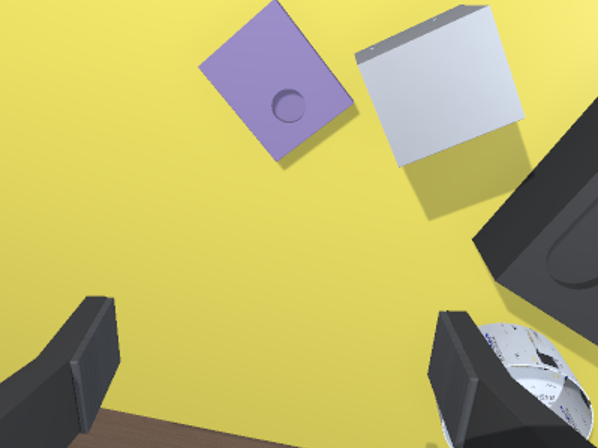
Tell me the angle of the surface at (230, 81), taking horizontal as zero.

0°.

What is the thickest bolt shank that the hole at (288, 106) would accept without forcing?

2.9 centimetres.

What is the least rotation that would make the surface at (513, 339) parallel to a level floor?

89°.

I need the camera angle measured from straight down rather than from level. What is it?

24°.

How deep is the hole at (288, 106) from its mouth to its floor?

0.7 centimetres.

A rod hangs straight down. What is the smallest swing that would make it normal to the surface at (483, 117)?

0°.

